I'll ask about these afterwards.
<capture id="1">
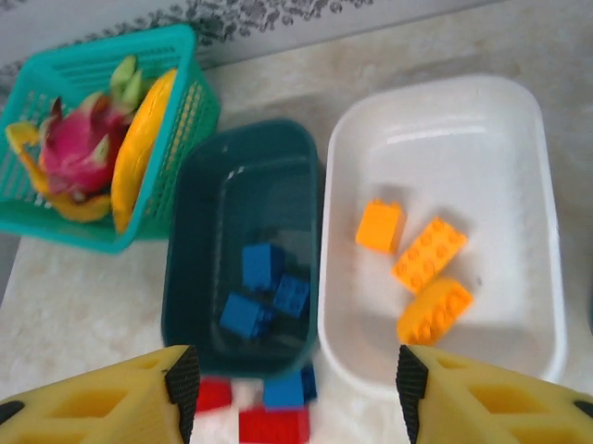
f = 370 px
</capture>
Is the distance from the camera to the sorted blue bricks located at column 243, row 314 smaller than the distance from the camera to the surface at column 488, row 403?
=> no
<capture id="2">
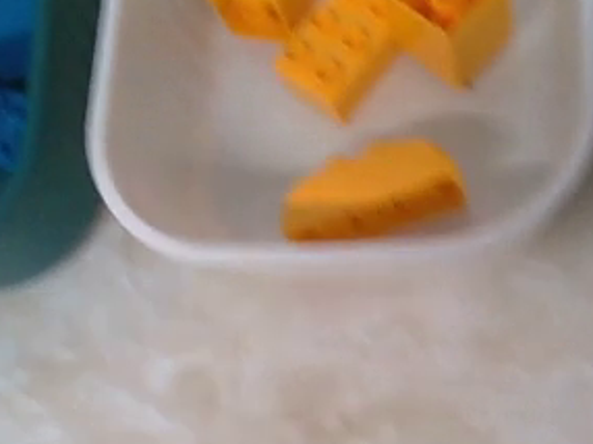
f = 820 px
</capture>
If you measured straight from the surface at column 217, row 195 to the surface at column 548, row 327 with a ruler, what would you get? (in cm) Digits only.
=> 13.9
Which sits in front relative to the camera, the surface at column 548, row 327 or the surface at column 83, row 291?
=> surface at column 548, row 327
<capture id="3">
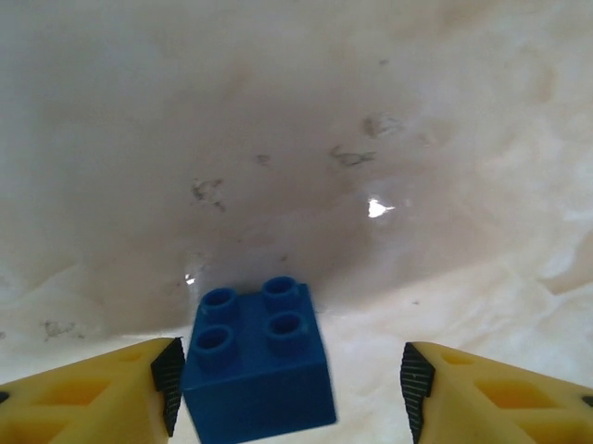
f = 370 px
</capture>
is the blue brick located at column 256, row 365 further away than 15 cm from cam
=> no
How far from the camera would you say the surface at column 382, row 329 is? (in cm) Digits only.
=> 11.8
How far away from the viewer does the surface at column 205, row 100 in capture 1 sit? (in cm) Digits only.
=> 44.7
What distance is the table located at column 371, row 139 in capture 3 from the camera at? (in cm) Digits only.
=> 9.4
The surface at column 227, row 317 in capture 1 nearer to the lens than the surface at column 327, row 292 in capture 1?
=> no
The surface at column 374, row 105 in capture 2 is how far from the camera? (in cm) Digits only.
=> 32.5
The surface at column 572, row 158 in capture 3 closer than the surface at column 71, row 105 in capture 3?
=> no
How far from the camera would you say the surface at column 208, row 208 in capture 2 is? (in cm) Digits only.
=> 33.0
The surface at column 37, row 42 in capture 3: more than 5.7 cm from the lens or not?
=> yes
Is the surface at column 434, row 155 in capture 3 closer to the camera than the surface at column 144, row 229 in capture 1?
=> yes
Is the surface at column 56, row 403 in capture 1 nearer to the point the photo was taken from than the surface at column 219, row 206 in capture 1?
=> yes
